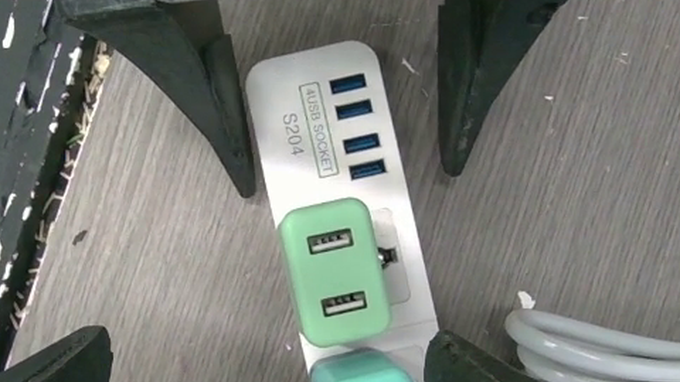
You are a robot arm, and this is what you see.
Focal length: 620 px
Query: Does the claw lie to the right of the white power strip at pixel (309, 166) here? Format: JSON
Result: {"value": false}
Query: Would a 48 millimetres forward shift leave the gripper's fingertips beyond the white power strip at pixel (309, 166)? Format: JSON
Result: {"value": false}
